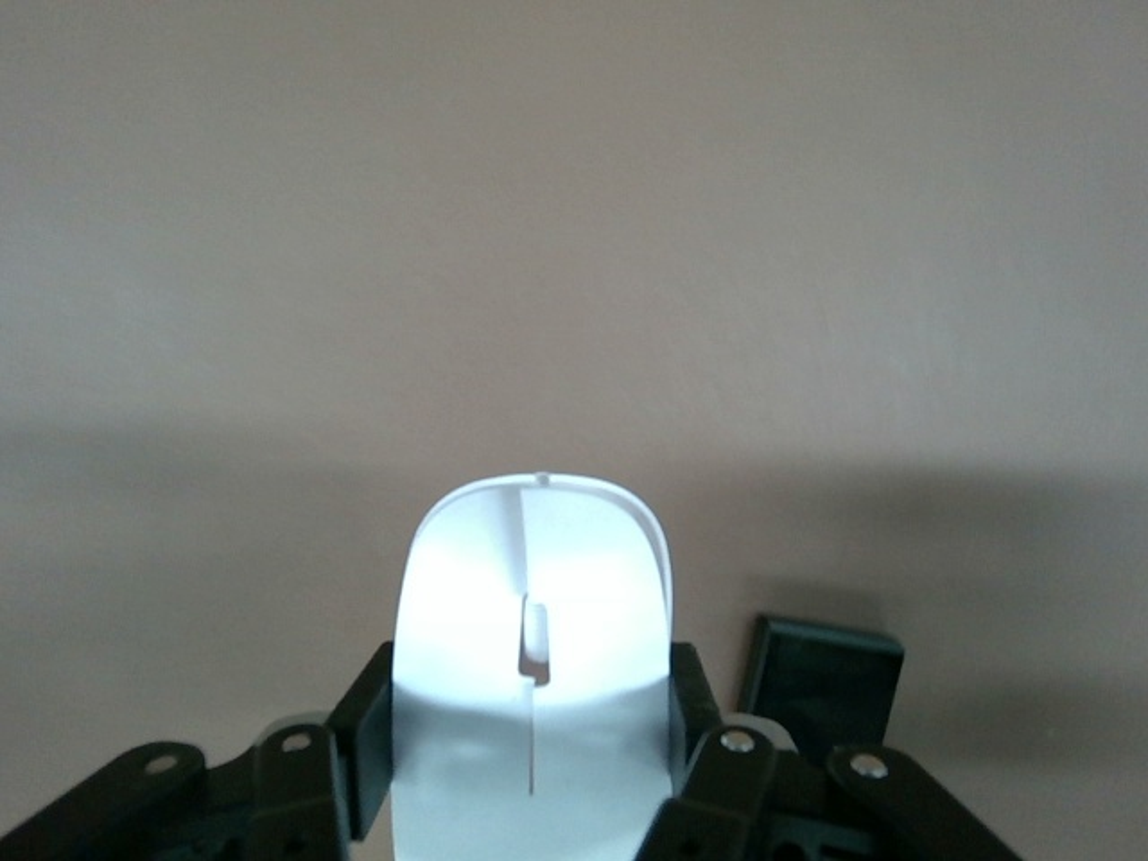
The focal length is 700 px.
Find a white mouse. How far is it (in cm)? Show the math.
Position in the image: (531, 730)
Edges: (393, 667), (668, 667)
Size in pixels = 668 − 393 = 275 px
Real size ≈ 5.4 cm
Depth = focal length × real size / size in pixels = 700 × 5.4 / 275 = 13.7 cm
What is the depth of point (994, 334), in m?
0.343
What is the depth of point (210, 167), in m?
0.307
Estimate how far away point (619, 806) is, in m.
0.138
